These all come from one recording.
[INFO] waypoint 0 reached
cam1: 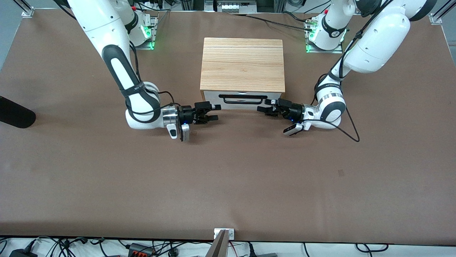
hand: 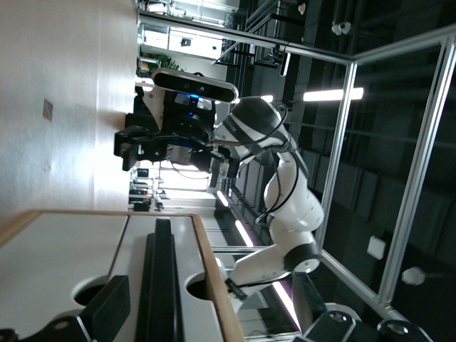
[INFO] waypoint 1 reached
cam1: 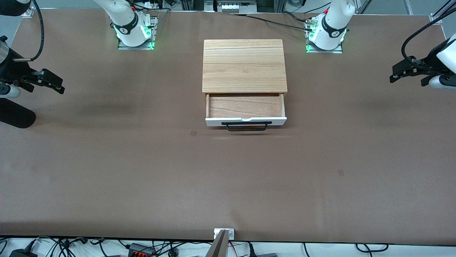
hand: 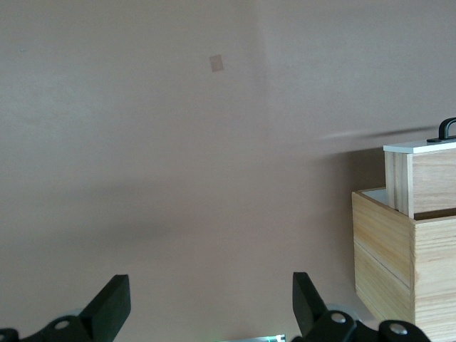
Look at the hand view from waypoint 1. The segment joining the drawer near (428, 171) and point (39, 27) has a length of 75.5 centimeters.
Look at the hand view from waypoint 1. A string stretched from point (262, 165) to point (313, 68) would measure 22.1 centimeters.
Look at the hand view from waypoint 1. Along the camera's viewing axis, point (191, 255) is 61.5 centimeters out.
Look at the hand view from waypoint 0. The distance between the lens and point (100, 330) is 11.7 centimeters.
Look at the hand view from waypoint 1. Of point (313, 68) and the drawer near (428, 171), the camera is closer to the drawer near (428, 171).
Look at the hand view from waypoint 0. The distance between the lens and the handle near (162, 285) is 16.9 centimeters.
